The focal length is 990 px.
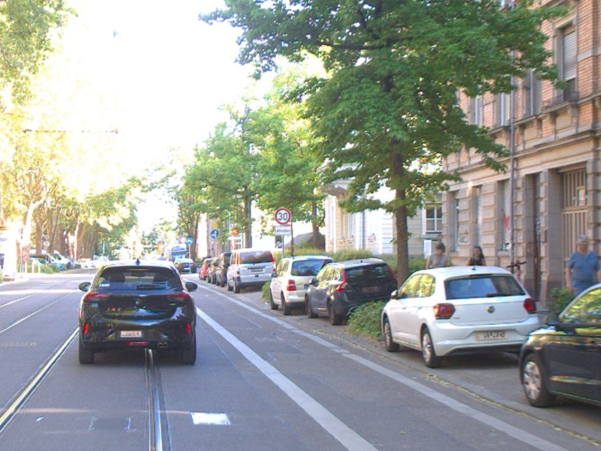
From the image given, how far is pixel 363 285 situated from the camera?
23.8m

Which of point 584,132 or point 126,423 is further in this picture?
point 584,132

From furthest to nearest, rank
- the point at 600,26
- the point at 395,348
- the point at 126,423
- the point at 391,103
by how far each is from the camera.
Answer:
the point at 600,26 > the point at 391,103 > the point at 395,348 > the point at 126,423

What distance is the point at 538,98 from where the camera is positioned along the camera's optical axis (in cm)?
2892

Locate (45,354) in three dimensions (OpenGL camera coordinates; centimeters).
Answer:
(-403, -194, -1537)

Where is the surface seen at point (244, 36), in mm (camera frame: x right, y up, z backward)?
(-1227, 3892, -21511)

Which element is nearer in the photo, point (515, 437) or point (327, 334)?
point (515, 437)

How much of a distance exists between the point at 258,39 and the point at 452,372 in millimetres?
9289

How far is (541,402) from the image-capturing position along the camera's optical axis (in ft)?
37.3

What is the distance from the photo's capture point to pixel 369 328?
20.7 metres

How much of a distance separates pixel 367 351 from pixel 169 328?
222 inches

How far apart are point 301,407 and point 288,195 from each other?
2713 cm

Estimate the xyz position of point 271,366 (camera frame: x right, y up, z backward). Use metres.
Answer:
(-0.43, -1.95, -14.34)

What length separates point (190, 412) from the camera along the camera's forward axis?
979cm

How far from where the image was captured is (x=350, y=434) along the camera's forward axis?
29.3ft

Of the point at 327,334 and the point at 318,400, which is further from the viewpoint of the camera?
the point at 327,334

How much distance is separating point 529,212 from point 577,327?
1918cm

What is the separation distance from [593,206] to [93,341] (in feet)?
50.4

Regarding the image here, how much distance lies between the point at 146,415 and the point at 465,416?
3379 mm

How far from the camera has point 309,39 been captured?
21861 millimetres

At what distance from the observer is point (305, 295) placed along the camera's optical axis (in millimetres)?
28747

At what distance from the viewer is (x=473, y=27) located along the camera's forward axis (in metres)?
19.5

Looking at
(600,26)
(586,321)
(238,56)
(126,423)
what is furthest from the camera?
(600,26)
